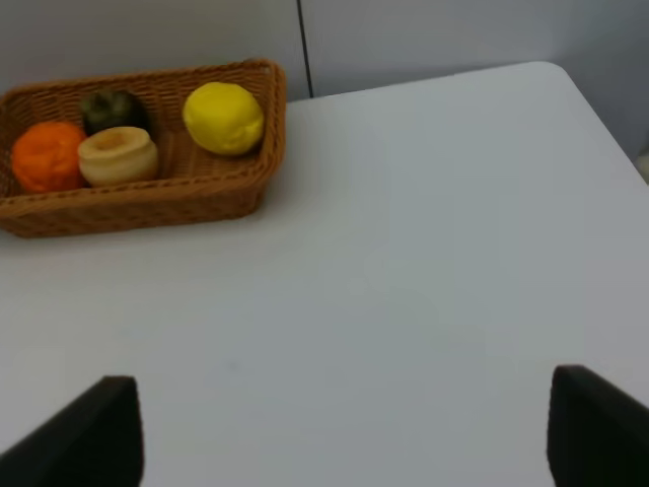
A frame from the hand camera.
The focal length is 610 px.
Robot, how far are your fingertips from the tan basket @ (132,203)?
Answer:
About 17.2 inches
